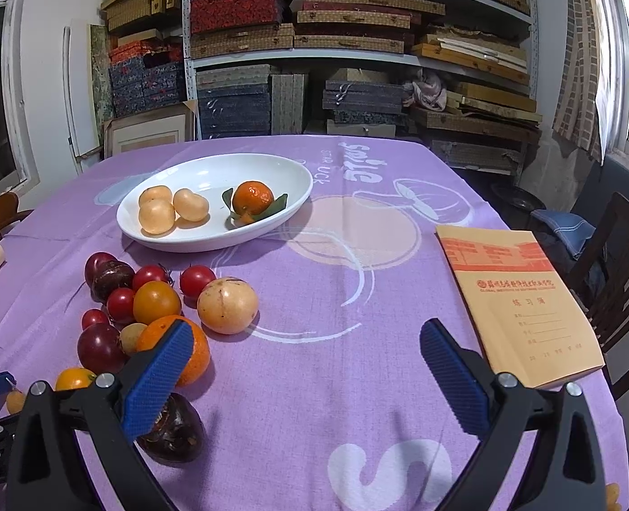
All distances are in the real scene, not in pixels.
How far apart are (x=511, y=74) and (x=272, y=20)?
124.1 cm

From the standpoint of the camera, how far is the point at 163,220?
276 mm

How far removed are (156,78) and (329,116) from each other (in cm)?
104.1

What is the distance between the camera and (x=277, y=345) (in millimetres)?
191

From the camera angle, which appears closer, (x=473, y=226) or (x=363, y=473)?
(x=363, y=473)

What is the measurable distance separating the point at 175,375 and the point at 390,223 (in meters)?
0.292

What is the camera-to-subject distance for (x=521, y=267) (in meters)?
0.249

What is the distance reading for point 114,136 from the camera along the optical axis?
1.197m

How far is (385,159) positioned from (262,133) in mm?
1008

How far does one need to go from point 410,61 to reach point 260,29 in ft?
2.445

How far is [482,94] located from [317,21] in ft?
2.894

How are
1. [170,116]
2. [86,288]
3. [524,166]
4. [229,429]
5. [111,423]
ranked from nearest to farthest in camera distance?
[111,423]
[229,429]
[86,288]
[170,116]
[524,166]

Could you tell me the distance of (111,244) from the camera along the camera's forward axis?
0.281 m

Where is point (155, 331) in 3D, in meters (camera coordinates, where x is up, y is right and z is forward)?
(-0.048, -0.096, 0.145)

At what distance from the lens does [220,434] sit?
134 millimetres

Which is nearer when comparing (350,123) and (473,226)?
(473,226)

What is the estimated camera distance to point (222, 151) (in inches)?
23.12

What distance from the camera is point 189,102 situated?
1158 millimetres

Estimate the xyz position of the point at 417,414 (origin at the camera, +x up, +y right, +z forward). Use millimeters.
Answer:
(-101, 66, 146)

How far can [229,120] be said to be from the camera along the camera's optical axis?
4.256 feet

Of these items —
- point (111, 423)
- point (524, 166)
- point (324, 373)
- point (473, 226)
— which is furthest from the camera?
point (524, 166)

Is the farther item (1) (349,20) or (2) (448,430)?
(1) (349,20)

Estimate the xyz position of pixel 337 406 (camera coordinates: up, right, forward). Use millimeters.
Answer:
(-94, 15, 153)
